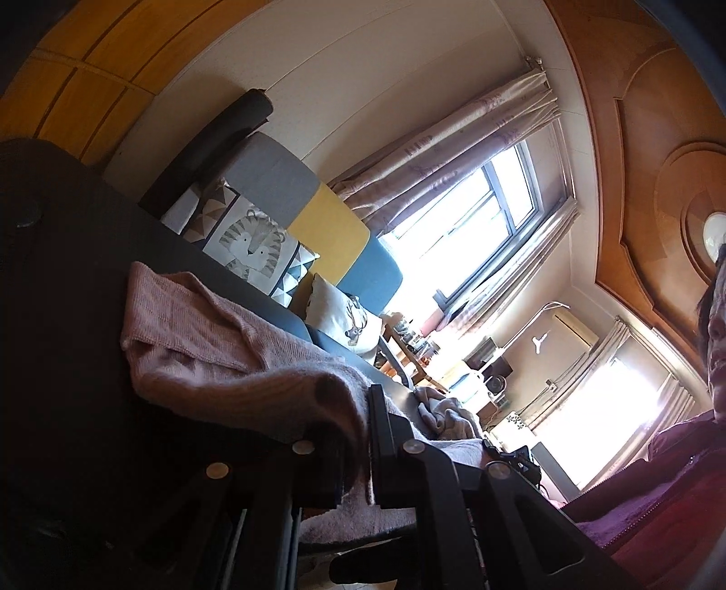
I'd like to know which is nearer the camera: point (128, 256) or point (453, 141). That would be point (128, 256).
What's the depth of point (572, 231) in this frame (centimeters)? The camera is 229.0 centimetres from point (572, 231).
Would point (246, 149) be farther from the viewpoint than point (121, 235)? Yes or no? Yes.
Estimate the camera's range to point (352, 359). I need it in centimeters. About 82.2 centimetres.
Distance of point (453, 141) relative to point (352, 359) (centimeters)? Around 128.1 centimetres, point to point.
